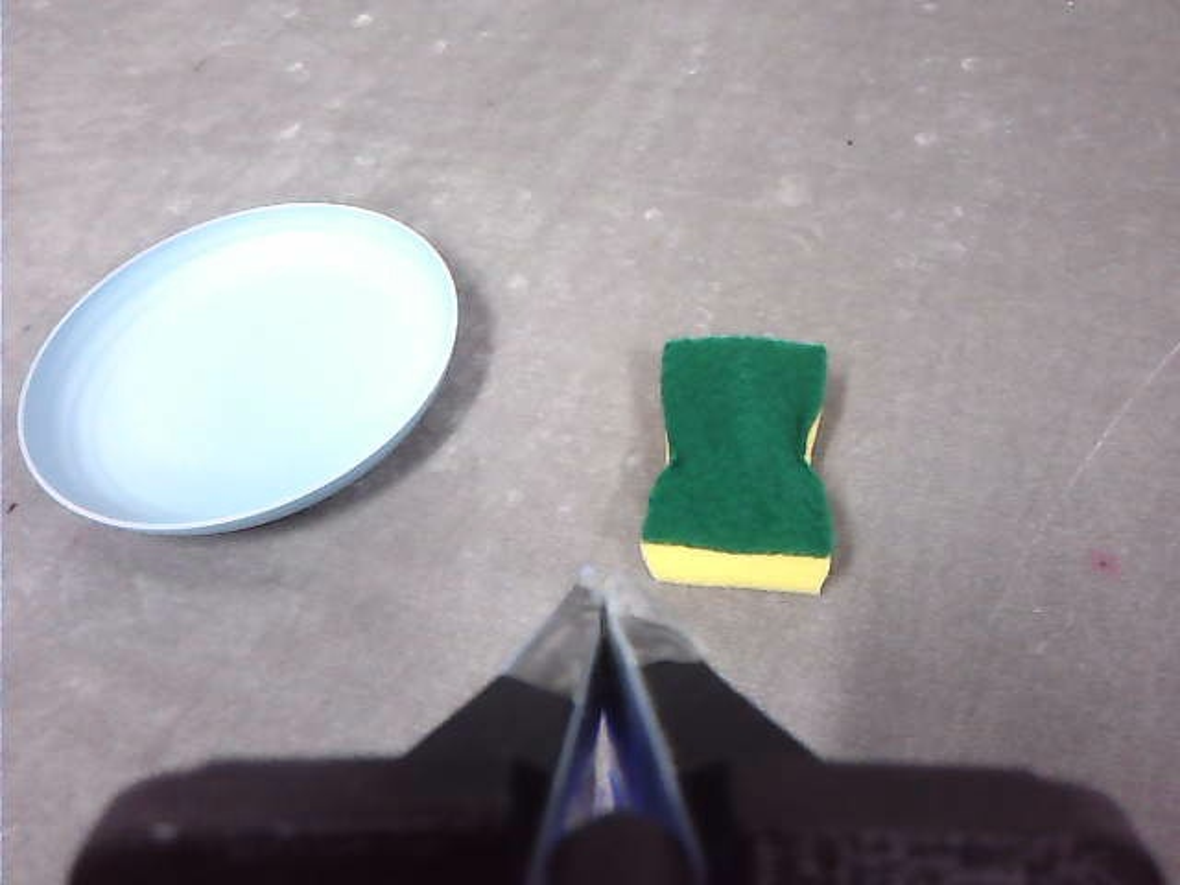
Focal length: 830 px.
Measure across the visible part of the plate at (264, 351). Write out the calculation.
Physical span ≈ 20.0 cm
Edge pixels: (30, 466), (450, 275)
Span in the image = sqrt((450 - 30)^2 + (466 - 275)^2) = 461 px
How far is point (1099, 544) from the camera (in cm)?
31.1
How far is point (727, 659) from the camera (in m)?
0.30
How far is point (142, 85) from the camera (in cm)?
58.9
